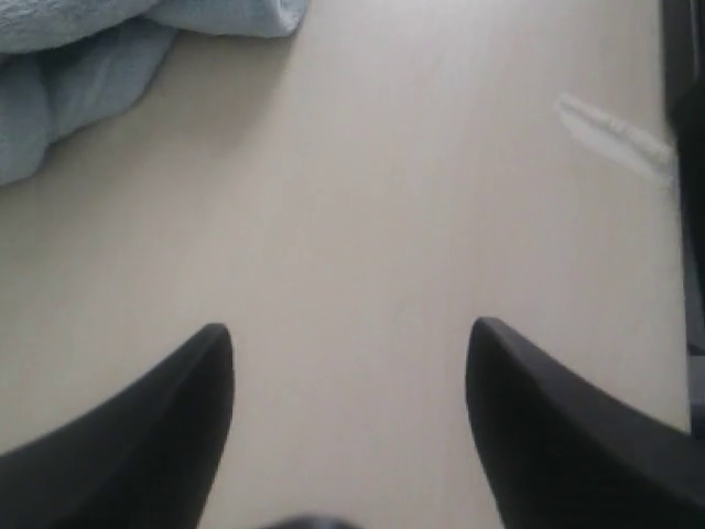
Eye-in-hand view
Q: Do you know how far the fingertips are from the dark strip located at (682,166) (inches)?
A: 8.1
